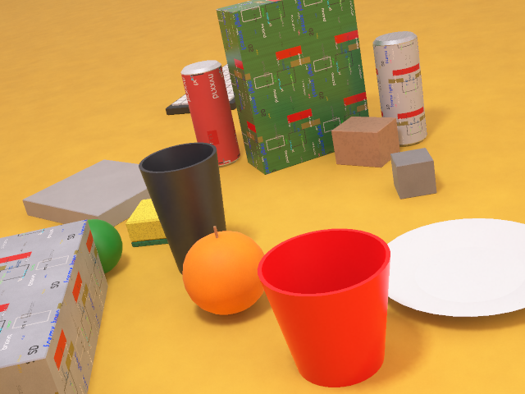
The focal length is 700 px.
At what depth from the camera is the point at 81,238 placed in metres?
0.616

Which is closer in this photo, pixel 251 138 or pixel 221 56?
pixel 251 138

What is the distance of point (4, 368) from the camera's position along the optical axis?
451 mm

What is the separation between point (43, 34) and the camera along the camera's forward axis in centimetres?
261.0

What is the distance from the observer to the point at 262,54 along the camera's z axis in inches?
32.50

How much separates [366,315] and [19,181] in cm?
72.7

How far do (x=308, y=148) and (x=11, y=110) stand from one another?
860mm

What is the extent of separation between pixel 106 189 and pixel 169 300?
0.278 meters

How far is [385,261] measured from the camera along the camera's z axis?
462 millimetres

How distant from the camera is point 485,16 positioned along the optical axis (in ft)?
4.820

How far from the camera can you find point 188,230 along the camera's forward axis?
25.19 inches

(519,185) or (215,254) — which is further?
(519,185)

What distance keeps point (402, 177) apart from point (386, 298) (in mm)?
276

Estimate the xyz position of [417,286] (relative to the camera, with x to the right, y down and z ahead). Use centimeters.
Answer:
(12.7, 7.3, 57.3)

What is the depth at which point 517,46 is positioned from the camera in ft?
3.964

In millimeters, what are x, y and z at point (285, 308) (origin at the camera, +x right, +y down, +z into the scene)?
(15, 73, 458)

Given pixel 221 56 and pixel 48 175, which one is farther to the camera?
pixel 221 56
